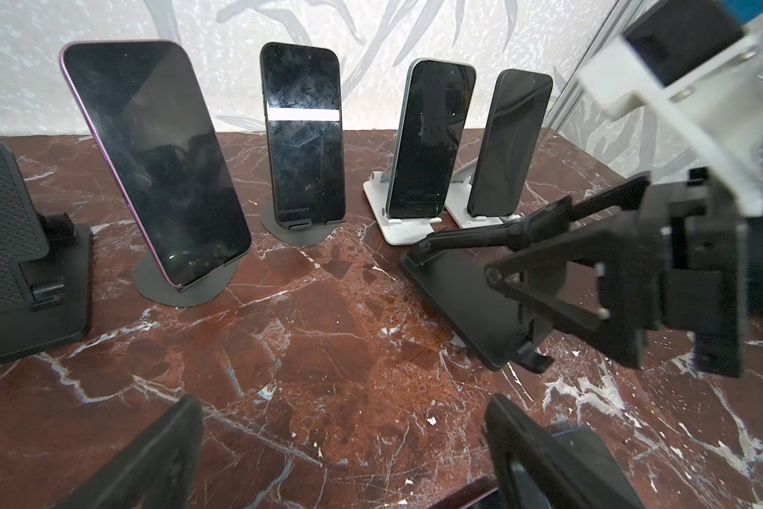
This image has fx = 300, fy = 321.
Q: how far are the fingertips from the round-based stand at column 303, row 237? No need to be exact.
=> 24 centimetres
Should the TCP slide left or right to align with the black phone stand at column 6, row 259?
=> left
In the direction the fingers point, how far is the black phone stand at column 6, row 259 ahead of the jaws? No need to be exact.
=> 9 centimetres
